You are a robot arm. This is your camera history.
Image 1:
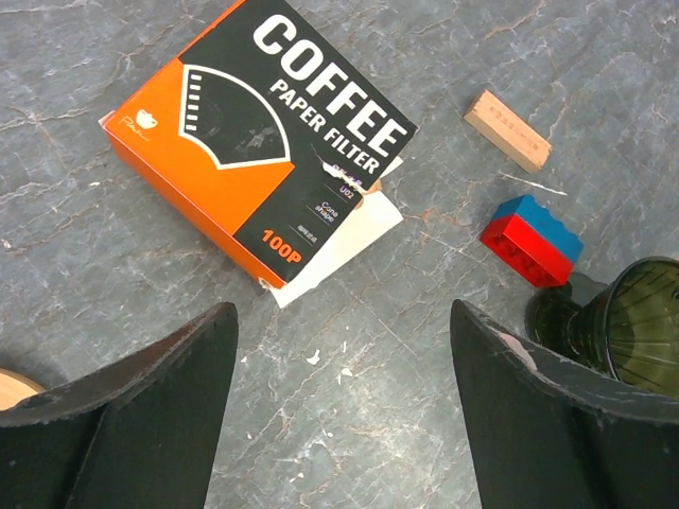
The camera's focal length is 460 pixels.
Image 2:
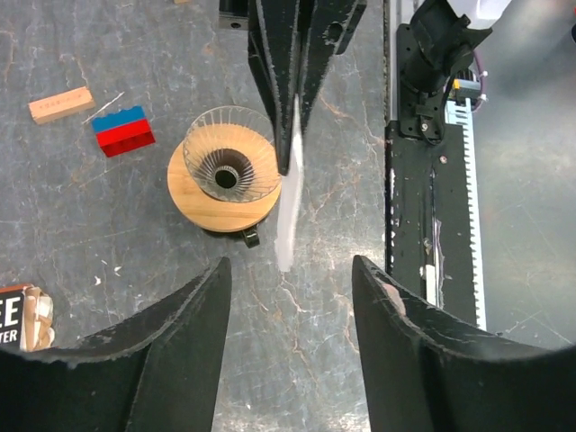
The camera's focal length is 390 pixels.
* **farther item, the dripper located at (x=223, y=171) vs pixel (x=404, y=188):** Pixel (x=404, y=188).
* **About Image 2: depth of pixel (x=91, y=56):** 0.54 m.
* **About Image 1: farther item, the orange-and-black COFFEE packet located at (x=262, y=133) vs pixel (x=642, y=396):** The orange-and-black COFFEE packet located at (x=262, y=133).
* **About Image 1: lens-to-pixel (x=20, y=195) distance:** 0.28 m.
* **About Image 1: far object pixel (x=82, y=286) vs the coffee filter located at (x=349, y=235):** The coffee filter located at (x=349, y=235).
